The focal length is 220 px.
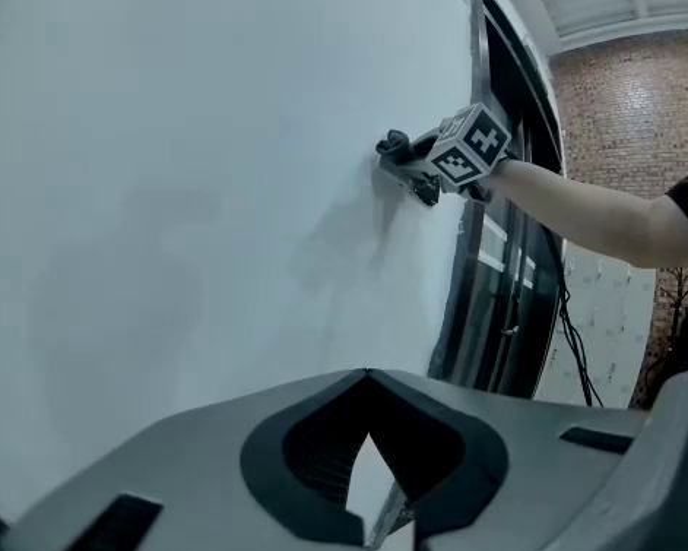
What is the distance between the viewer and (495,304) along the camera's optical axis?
1.101 m

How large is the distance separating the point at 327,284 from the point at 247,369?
6.88 inches

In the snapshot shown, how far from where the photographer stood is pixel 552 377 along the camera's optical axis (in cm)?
141.5

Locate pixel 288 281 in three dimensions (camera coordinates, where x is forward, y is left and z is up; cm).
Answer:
(32.1, 8.1, -0.9)

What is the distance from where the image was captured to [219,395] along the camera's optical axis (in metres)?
0.291

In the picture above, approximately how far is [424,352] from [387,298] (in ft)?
0.655

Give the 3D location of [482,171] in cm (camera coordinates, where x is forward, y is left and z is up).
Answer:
(21.1, -16.3, 12.1)

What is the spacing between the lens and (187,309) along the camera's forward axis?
0.259m

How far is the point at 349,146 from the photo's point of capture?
0.337 meters

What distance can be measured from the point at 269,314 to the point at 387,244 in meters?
0.239

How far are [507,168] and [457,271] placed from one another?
32.5 centimetres

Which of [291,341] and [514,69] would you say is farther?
[514,69]

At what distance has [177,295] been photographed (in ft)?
0.824

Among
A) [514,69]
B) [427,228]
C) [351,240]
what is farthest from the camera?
[514,69]

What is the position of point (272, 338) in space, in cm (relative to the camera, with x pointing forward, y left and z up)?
(32.0, 10.5, -9.3)

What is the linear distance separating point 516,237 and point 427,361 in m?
1.086

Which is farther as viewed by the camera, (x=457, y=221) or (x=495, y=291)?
(x=495, y=291)

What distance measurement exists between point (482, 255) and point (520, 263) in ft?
1.578

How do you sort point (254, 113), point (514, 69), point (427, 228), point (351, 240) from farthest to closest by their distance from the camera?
point (514, 69)
point (427, 228)
point (351, 240)
point (254, 113)

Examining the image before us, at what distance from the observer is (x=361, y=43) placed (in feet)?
0.995

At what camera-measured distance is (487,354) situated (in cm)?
111.5

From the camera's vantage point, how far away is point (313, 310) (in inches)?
13.66
